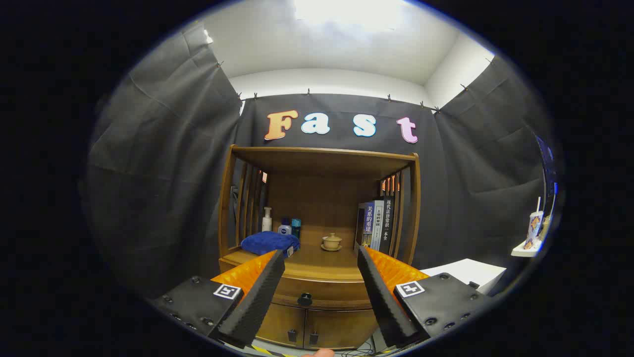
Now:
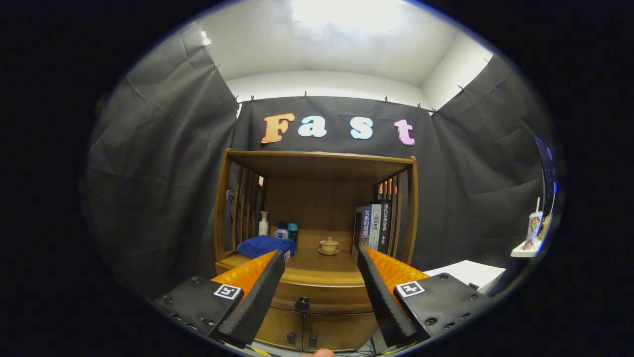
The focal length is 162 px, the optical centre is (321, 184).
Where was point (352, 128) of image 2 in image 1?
[355, 125]
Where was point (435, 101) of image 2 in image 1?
[438, 99]
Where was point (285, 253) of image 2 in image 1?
[288, 249]
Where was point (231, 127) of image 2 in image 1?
[234, 124]
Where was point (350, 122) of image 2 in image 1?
[353, 119]
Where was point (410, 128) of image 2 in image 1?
[413, 125]
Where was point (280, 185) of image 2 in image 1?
[284, 181]
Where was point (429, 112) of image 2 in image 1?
[432, 111]
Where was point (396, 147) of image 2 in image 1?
[399, 144]
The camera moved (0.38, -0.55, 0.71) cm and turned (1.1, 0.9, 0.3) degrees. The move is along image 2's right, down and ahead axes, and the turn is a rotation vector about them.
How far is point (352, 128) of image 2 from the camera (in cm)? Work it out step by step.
Match in image 1: (355, 125)
Lens distortion: too large to triangulate
Depth by eye: about 145.8 cm
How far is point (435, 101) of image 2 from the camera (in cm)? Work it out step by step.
Match in image 1: (438, 99)
Lens distortion: too large to triangulate
Depth by eye: about 169.3 cm
